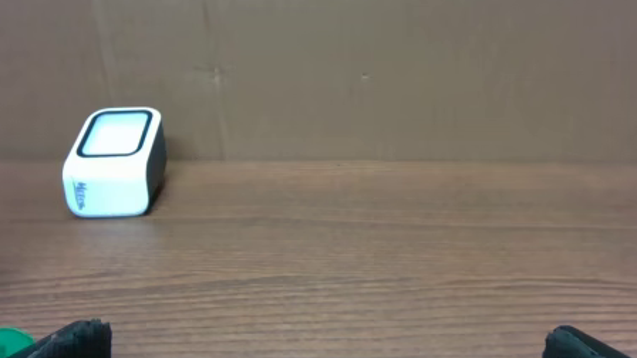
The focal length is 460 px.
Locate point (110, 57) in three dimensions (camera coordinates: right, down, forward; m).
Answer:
(-0.270, -0.158, 0.600)

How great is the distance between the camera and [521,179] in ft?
1.87

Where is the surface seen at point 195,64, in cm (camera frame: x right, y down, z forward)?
(-15.8, -14.7, 59.4)

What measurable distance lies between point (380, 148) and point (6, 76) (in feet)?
1.69

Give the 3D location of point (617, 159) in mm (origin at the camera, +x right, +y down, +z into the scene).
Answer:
(400, -26, 606)

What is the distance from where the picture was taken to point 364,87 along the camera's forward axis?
58.9cm

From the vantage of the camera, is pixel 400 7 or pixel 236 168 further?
pixel 236 168

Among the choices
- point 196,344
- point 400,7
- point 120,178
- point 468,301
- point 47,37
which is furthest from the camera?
point 47,37

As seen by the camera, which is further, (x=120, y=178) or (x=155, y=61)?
(x=155, y=61)

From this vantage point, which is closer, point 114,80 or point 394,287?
point 394,287

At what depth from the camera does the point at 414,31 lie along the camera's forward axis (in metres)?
0.56

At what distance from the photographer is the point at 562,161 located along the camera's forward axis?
0.61 metres

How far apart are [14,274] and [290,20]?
1.301 feet

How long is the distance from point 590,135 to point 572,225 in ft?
0.61

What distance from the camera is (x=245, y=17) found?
564 millimetres

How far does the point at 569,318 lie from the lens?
0.35 meters

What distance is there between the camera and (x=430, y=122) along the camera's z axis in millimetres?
604

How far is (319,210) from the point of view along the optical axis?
1.682 feet

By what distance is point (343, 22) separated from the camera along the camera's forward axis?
0.56 metres

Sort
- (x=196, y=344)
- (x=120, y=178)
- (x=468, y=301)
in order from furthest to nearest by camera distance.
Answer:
(x=120, y=178), (x=468, y=301), (x=196, y=344)

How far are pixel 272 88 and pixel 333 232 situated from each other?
22.7 centimetres

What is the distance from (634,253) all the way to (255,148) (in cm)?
45.3

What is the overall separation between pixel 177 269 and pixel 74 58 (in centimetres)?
35.8
